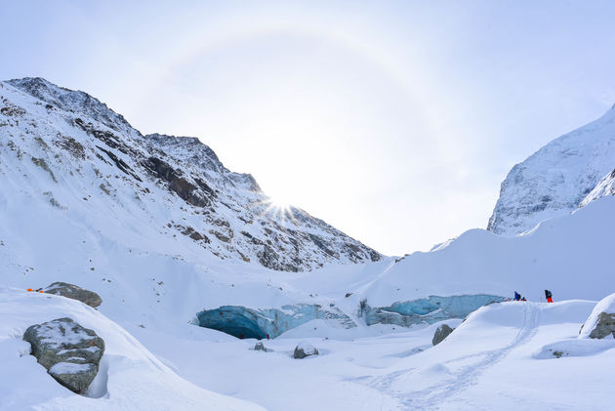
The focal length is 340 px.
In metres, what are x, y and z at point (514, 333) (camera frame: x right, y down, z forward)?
(8.22, 5.07, 13.64)

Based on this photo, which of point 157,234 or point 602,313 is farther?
point 157,234

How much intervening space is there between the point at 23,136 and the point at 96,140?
20.5 meters

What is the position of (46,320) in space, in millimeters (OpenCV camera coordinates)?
(-5088, 2244, 6707)

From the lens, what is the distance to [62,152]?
35.3 m

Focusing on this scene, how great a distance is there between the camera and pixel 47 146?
32688 millimetres

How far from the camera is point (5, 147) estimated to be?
92.6ft

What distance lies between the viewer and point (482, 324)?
51.9ft

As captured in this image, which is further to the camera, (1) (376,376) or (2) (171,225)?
(2) (171,225)

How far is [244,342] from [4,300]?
16864mm

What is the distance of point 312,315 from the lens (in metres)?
28.9

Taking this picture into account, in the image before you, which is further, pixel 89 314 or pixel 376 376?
pixel 376 376

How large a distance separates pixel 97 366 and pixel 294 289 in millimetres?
27182

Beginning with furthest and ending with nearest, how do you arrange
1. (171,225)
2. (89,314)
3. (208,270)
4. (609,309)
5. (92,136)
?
1. (92,136)
2. (171,225)
3. (208,270)
4. (609,309)
5. (89,314)

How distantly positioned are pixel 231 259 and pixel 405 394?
3470 centimetres

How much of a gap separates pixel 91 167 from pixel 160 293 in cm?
2194

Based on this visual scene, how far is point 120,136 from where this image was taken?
61094mm

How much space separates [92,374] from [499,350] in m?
11.6

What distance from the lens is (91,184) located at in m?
35.8

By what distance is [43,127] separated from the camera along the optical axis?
1539 inches

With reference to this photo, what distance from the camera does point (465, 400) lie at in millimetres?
7758

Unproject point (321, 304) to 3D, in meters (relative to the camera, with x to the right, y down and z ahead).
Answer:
(1.22, 8.53, 29.77)

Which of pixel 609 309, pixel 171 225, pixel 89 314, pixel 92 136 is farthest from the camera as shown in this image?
pixel 92 136
